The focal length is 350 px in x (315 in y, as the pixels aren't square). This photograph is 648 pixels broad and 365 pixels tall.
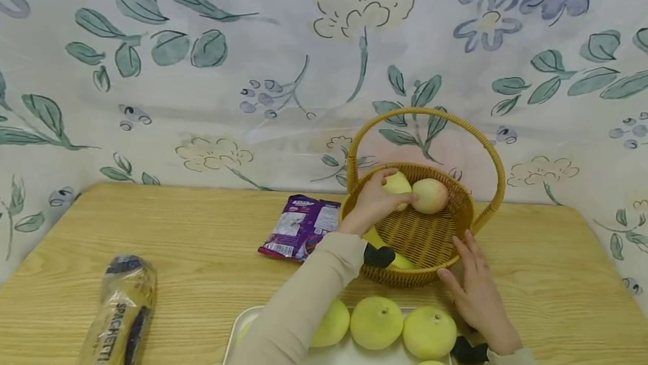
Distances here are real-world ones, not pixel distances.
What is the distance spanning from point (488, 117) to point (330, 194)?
334 millimetres

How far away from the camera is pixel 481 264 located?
486 millimetres

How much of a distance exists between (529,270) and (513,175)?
20.4 cm

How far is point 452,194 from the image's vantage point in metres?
0.650

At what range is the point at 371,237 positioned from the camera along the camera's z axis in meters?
0.538

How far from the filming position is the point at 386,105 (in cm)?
55.5

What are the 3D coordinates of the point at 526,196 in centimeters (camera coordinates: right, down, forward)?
(42.3, 3.1, 66.9)

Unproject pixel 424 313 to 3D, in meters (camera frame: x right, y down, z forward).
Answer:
(0.132, 0.193, 0.440)

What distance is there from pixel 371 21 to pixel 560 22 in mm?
258

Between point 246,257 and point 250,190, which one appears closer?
point 246,257

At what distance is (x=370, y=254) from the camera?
448mm

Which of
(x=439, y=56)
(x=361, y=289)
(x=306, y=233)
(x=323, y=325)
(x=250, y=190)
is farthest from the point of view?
(x=250, y=190)

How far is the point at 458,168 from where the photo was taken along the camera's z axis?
2.153ft

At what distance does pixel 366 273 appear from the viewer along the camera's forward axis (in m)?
0.564

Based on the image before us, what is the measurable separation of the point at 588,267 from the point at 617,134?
266 mm

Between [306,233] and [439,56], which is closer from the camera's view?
[439,56]

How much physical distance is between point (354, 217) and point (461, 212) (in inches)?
10.51

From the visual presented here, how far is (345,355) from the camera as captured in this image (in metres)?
0.482

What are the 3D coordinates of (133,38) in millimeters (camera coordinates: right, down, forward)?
(-247, -210, 510)

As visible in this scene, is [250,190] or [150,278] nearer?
[150,278]

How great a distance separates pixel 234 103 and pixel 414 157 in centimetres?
33.2

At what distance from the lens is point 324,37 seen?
1.580ft

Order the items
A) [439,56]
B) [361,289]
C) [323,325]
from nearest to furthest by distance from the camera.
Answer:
1. [323,325]
2. [439,56]
3. [361,289]
